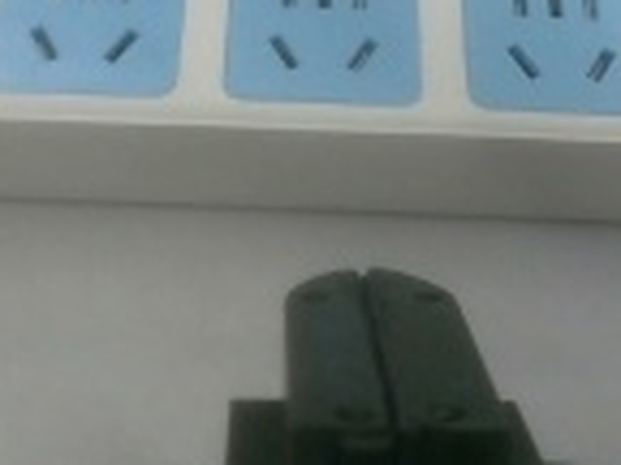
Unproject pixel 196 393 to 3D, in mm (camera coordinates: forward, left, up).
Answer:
(167, 21, -29)

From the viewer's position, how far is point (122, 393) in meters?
0.166

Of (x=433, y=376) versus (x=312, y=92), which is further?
(x=312, y=92)

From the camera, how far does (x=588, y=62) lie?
168 mm

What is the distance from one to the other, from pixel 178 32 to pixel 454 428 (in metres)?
0.107

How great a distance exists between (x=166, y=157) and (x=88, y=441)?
0.170 ft

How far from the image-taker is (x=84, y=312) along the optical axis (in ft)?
0.567

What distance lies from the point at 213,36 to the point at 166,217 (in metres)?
0.037

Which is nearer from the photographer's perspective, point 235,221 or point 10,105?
point 10,105

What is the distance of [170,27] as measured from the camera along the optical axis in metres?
0.168

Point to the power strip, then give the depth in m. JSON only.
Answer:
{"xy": [368, 27], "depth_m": 0.170}

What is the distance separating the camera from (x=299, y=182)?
17.3cm

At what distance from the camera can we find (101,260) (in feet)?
0.584

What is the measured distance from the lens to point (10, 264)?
6.95 inches

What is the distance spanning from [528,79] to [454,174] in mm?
21

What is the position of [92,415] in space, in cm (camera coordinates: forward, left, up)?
(16.4, 3.9, -3.3)

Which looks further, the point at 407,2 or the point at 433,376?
the point at 407,2

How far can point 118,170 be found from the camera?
6.71 inches
